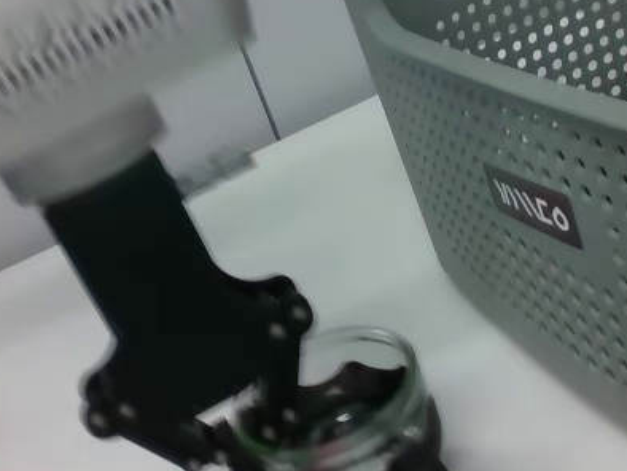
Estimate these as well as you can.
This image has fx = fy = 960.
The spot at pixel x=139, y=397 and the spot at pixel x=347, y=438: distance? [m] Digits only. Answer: 0.078
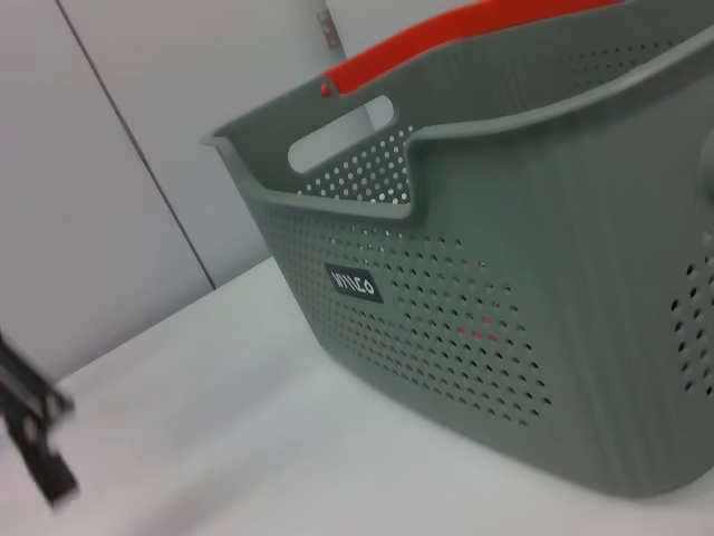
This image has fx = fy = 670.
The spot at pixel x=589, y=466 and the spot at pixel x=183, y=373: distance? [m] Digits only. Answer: 0.412
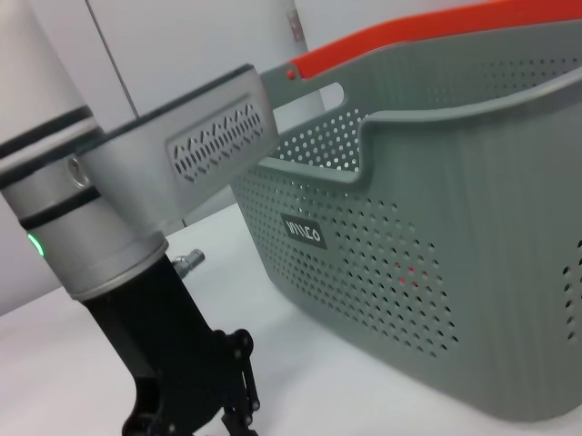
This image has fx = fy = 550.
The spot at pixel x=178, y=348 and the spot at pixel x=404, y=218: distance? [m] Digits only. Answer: 0.137
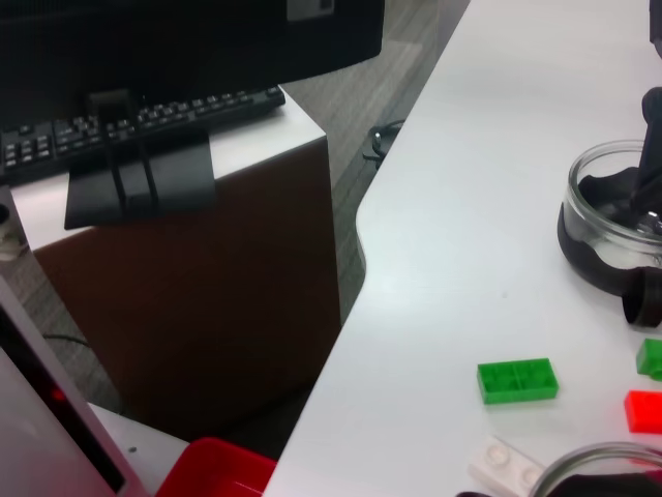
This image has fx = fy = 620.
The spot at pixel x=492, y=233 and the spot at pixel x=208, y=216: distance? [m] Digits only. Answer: 0.486
